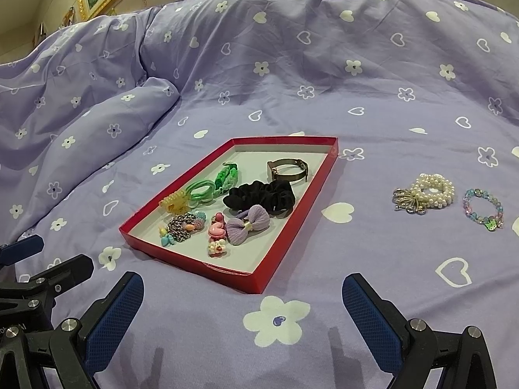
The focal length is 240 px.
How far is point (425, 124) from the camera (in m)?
0.334
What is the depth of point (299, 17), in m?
0.456
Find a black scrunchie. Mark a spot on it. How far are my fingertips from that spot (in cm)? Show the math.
Where the fingertips would meet: pixel (243, 270), depth ≈ 12.9 cm
Black scrunchie: pixel (276, 196), depth ≈ 26.8 cm
Forward = object depth − fingertip depth = 26.8 − 12.9 = 13.9 cm
Right of the fingertips ≈ 3.8 cm
Down from the fingertips ≈ -4.5 cm
Total distance = √(forward² + right² + down²) = √(13.9² + 3.8² + (-4.5)²) = 15.1 cm
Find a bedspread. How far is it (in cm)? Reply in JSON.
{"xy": [420, 84], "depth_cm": 38.4}
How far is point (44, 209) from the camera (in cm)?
45.8
